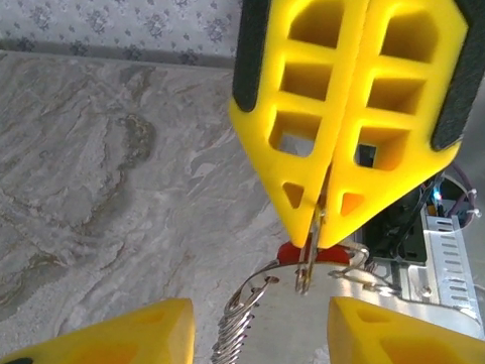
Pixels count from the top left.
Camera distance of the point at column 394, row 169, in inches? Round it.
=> 3 inches
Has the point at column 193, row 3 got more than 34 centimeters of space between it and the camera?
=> Yes
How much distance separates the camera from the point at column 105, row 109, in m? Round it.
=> 0.63 meters
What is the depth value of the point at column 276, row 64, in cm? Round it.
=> 8 centimeters
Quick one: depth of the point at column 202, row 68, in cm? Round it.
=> 70 centimeters
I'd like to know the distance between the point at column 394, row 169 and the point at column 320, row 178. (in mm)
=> 16 millimeters
